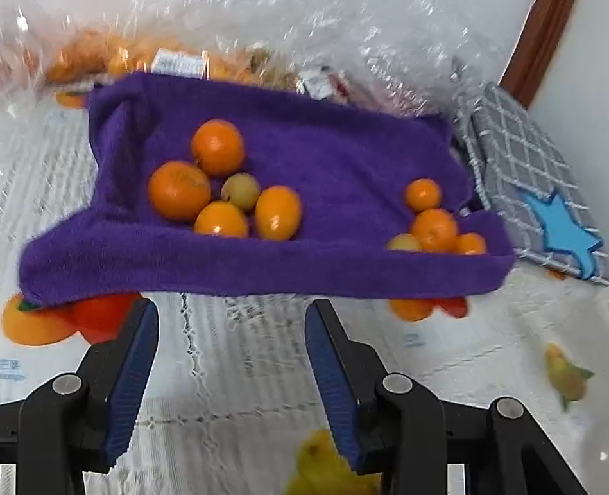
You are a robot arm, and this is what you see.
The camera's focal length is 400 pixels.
Seen from the camera, the surface at column 74, row 92 lies at a depth of 31.7 cm.
Relative to the camera, the surface at column 233, row 359 sits at a depth of 20.8 cm.
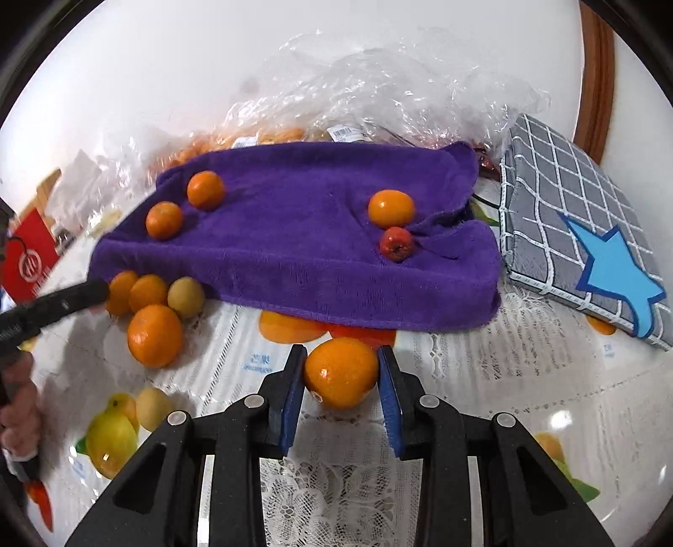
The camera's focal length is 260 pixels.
Seen from the camera, the surface at column 256, row 375 lies at a depth of 13.0 cm.
Relative to the camera, the surface at column 552, row 367 sits at a depth of 11.4 cm.
